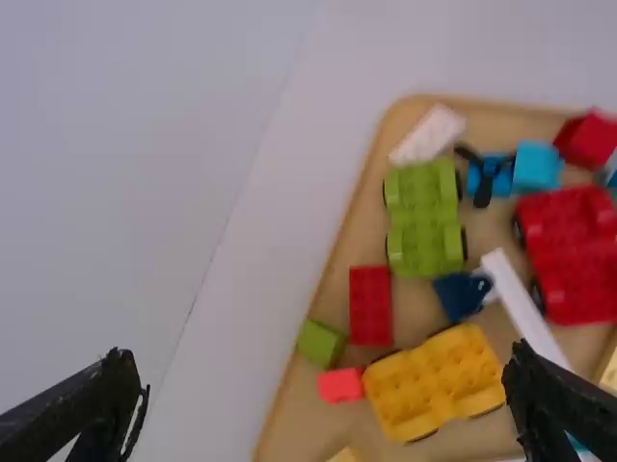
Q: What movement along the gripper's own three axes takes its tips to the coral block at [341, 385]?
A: Right 15 mm, then down 118 mm, then forward 102 mm
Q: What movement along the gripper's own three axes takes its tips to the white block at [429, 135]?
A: Right 78 mm, then up 20 mm, then forward 196 mm
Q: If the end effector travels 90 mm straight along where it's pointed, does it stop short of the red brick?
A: Yes
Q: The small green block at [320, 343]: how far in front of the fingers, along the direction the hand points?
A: 132 mm
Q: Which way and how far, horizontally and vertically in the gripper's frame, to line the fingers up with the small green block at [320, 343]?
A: Right 2 mm, then down 111 mm
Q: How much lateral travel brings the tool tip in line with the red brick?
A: Right 36 mm
